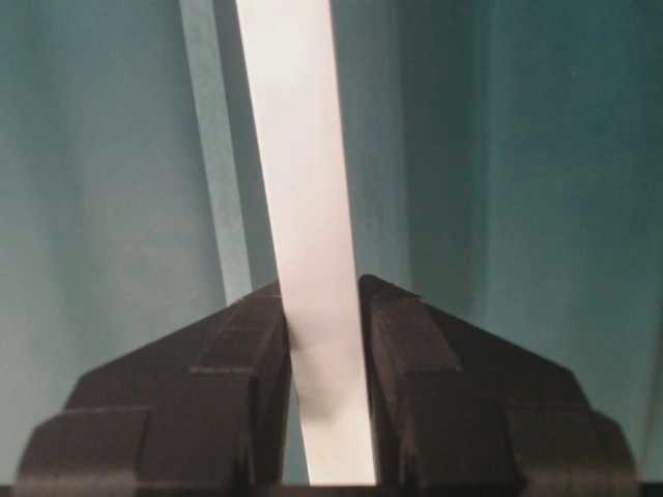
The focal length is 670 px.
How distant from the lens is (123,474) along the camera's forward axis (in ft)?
0.230

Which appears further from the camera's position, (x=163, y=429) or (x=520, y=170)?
(x=520, y=170)

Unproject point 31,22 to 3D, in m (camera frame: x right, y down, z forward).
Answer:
(-0.108, -0.087, 0.246)

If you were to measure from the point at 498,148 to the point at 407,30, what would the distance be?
58mm

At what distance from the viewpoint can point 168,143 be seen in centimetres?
26.5

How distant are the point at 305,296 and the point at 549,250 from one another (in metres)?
0.180

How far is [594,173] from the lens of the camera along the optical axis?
26.4 centimetres

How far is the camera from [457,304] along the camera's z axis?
291mm

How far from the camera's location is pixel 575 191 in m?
0.267

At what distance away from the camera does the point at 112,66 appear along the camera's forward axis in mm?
253

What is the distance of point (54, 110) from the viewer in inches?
10.21

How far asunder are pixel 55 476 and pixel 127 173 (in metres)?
0.214

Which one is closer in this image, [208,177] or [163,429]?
[163,429]

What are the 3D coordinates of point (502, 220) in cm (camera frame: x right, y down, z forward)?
(7.2, -1.6, 27.4)

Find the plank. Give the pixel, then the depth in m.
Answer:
(294, 136), 0.116 m

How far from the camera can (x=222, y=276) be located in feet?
0.946

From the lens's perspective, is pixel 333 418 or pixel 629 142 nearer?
pixel 333 418

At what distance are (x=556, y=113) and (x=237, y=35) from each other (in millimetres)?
123
